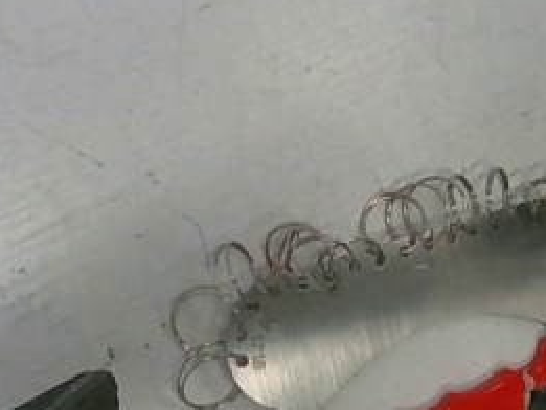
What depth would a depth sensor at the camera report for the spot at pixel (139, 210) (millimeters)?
264 mm
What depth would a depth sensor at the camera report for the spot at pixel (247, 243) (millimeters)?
274 mm
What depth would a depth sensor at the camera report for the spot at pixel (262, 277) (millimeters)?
274 mm
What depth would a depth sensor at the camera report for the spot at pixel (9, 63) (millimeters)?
257 mm
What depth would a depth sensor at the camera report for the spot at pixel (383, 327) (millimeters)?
286 mm
